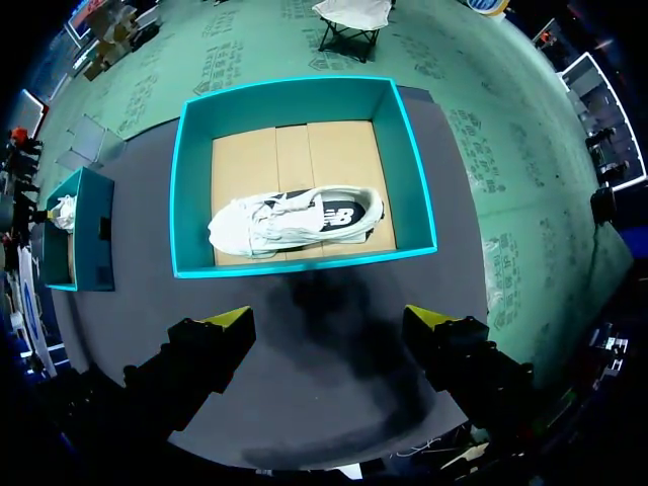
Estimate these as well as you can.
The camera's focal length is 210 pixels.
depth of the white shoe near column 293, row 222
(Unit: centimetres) Approximately 29.3 centimetres.
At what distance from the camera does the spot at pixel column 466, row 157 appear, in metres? About 1.344 metres.
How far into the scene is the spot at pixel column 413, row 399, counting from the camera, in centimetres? It's roughly 37.1 centimetres from the lens.
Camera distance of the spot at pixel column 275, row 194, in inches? 13.1 inches or so.
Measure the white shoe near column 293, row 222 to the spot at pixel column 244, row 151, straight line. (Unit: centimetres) Looks like 22.1 centimetres.
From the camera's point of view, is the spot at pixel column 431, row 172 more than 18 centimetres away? Yep.
